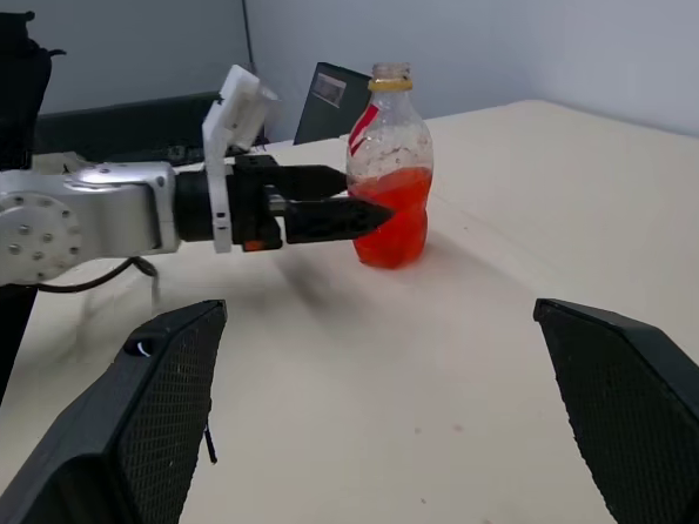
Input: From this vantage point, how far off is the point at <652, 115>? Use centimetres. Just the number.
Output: 67.8
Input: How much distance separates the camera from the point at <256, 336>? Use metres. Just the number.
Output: 0.313
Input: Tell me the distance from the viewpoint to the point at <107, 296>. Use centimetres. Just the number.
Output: 36.5
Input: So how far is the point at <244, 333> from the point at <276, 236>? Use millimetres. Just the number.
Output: 71
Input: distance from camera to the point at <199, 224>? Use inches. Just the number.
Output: 12.0
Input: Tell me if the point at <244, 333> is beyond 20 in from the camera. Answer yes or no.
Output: no
